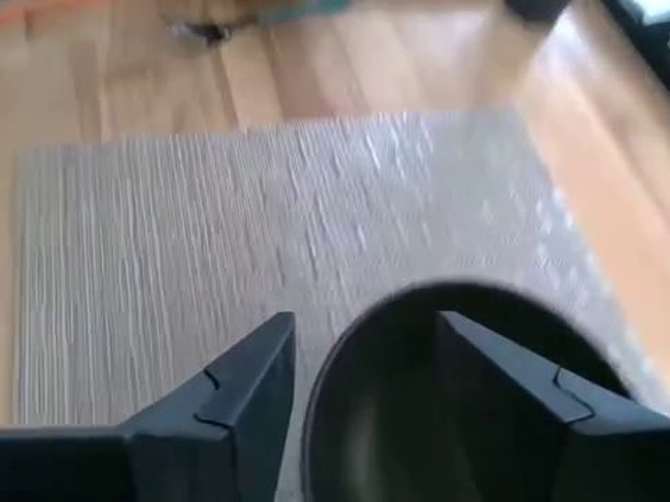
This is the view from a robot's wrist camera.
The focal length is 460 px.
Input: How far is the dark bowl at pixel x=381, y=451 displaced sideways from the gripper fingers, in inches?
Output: 0.6 inches right.
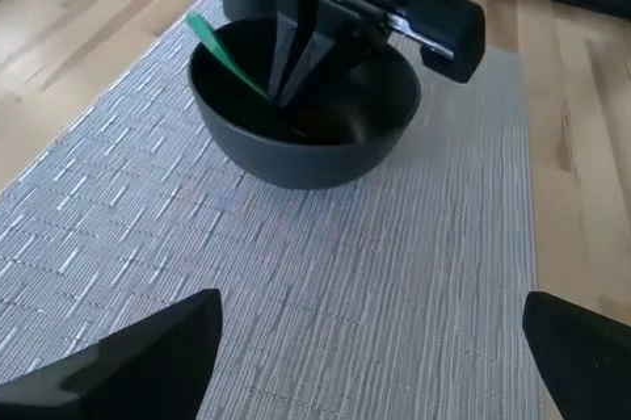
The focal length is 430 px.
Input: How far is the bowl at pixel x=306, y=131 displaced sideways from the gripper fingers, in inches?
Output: 1.6 inches left.
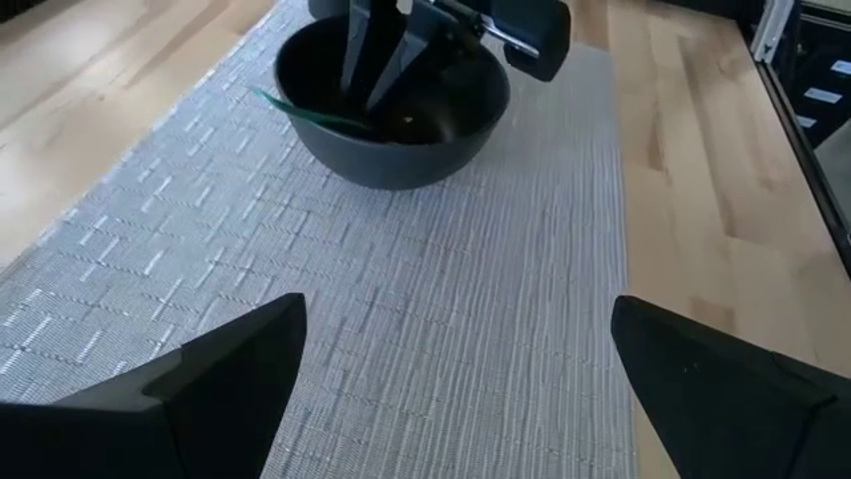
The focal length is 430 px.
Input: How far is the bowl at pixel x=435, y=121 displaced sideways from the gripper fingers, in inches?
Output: 0.2 inches left.
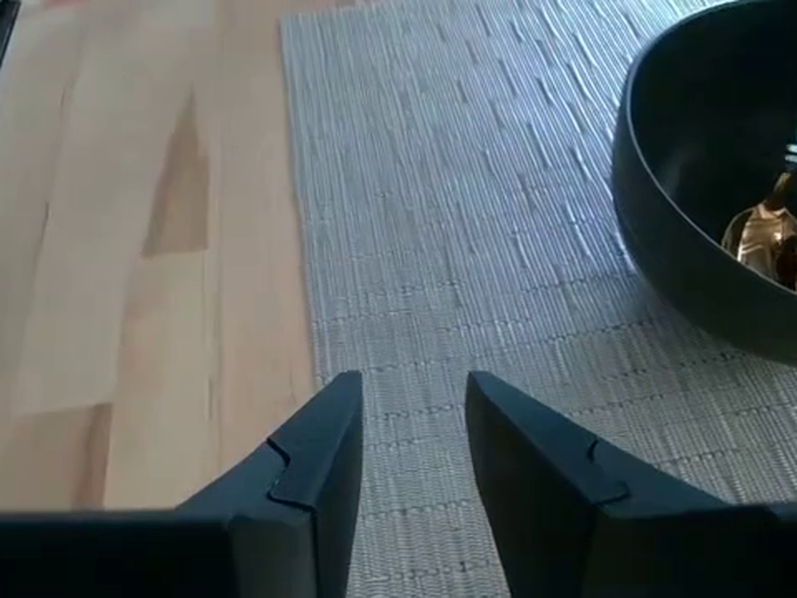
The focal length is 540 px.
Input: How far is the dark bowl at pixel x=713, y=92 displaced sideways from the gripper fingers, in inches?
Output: 5.0 inches right.
